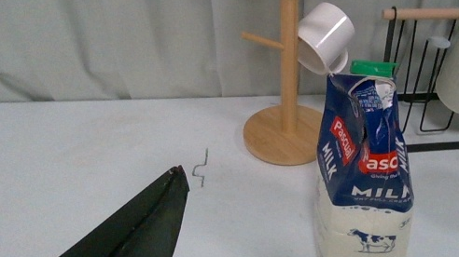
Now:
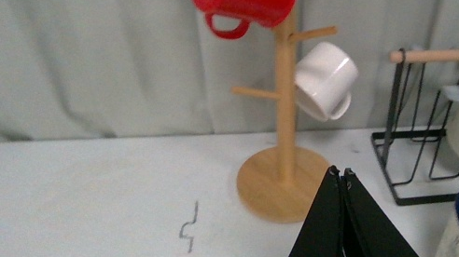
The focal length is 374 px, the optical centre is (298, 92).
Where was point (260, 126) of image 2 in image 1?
[265, 88]
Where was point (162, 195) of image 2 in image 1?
[176, 143]
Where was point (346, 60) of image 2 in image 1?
[345, 18]
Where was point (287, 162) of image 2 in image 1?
[290, 112]
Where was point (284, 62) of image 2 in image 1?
[288, 14]
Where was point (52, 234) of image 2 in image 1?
[77, 173]
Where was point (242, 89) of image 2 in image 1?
[250, 36]
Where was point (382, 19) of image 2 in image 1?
out of view
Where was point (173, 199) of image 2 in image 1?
[185, 147]
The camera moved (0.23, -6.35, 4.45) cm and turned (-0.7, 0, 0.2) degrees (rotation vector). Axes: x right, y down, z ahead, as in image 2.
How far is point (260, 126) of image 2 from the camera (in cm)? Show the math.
Match in image 1: (265, 88)
Lens distortion: small
With the camera's turn undone = (265, 88) rotated by (0.7, 0, -0.2) degrees = (265, 84)
Disparity in y = 84 − 126 = -42 px
Pixels from centre = 84 − 92 = -8 px
Depth = (focal length × move down − pixels from centre × move ahead) ÷ disparity = (374 × (-6.35) − (-8) × 4.45) ÷ (-42) = (-2374.9 − (-35.6)) ÷ (-42) = -2339.3 ÷ (-42) = 55.7 cm
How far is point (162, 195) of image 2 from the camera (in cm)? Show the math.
Match in image 1: (176, 143)
Lens distortion: small
With the camera's turn undone = (176, 143) rotated by (0.7, 0, -0.2) degrees = (176, 139)
Disparity in y = 139 − 195 = -56 px
Pixels from centre = 139 − 92 = 47 px
Depth = (focal length × move down − pixels from centre × move ahead) ÷ disparity = (374 × (-6.35) − 47 × 4.45) ÷ (-56) = (-2374.9 − 209.15) ÷ (-56) = -2584.05 ÷ (-56) = 46.1 cm
